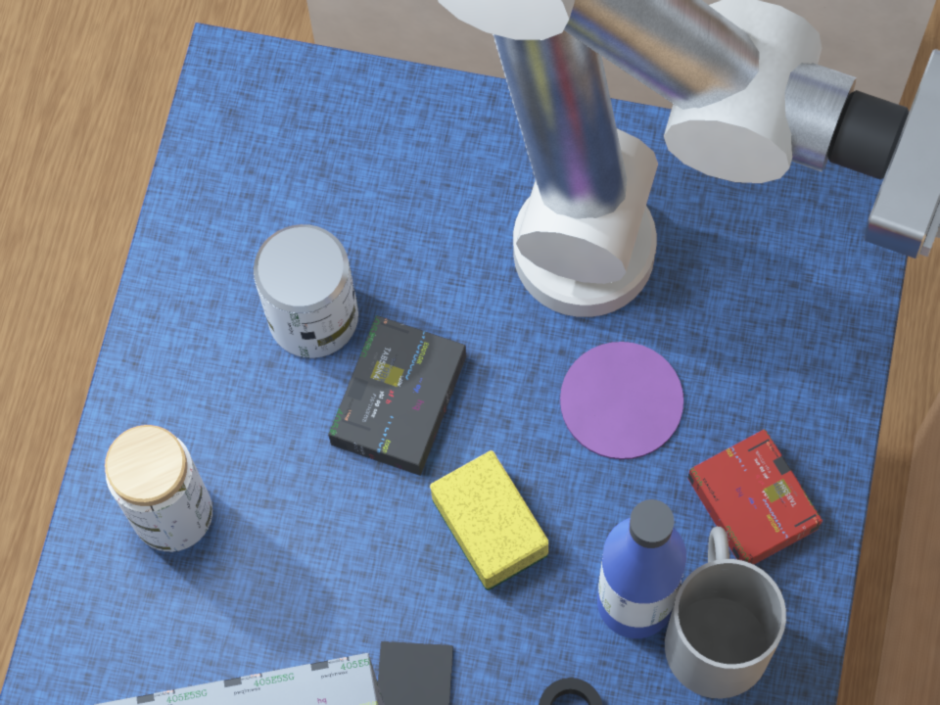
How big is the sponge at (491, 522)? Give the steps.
True span ≈ 9.2 cm
Endpoints: (458, 468), (520, 570)
Apparent span = √((520 − 458)² + (570 − 468)²) = 119 px
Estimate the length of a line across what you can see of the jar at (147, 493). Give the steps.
True span ≈ 6.2 cm
Endpoints: (120, 507), (196, 469)
Apparent span = √((196 − 120)² + (507 − 469)²) = 85 px
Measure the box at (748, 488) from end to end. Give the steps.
True span ≈ 8.9 cm
Endpoints: (725, 450), (784, 548)
Apparent span = √((784 − 725)² + (548 − 450)²) = 114 px
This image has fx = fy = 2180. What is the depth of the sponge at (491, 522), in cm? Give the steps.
Depth = focal length × true span / apparent span = 2180 × 9.2 / 119 = 168.5 cm
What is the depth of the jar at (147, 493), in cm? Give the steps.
Depth = focal length × true span / apparent span = 2180 × 6.2 / 85 = 159.0 cm
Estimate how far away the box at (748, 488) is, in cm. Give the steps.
Depth = focal length × true span / apparent span = 2180 × 8.9 / 114 = 170.2 cm
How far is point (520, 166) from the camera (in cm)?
182.6
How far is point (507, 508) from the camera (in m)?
1.681
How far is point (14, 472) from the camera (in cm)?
250.4
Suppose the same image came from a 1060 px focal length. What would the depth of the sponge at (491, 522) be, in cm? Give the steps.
Depth = focal length × true span / apparent span = 1060 × 9.2 / 119 = 81.9 cm
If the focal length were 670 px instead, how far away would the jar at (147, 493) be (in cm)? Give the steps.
Depth = focal length × true span / apparent span = 670 × 6.2 / 85 = 48.9 cm
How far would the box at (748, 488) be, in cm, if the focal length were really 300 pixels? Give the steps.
Depth = focal length × true span / apparent span = 300 × 8.9 / 114 = 23.4 cm
